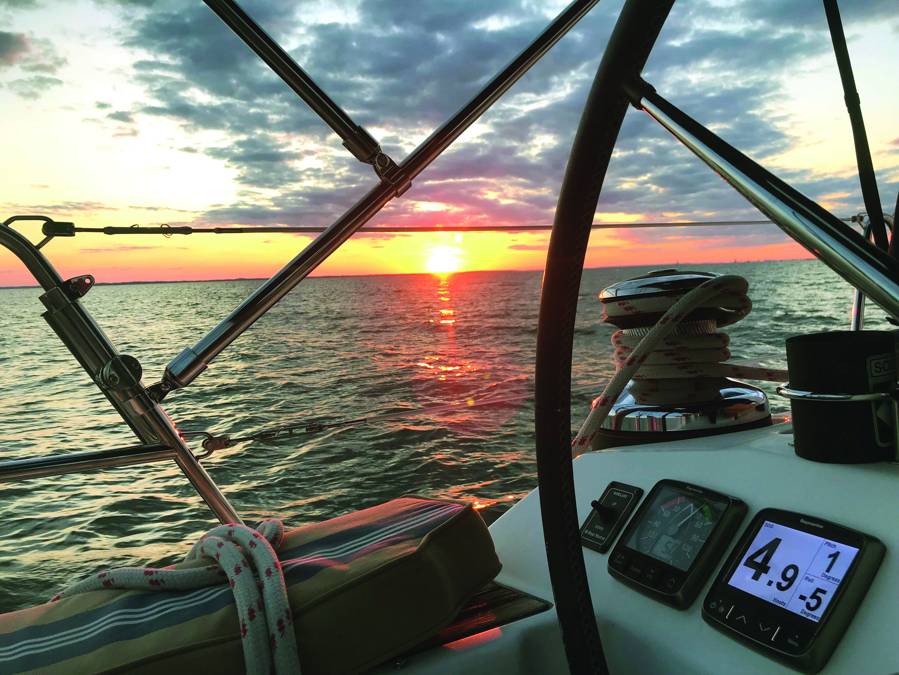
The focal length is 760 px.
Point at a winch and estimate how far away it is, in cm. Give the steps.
Pixel: (678, 365)
Endpoints: (654, 270), (694, 437)
Span in pixels = sqrt((694 - 654)^2 + (437 - 270)^2) = 172 px
Physical span ≈ 16.5 cm
Depth = focal length * physical span / span in pixels = 760 * 16.5 / 172 = 72.9 cm
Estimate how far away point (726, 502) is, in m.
0.58
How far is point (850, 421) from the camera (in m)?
0.56
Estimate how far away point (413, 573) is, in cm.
54.0
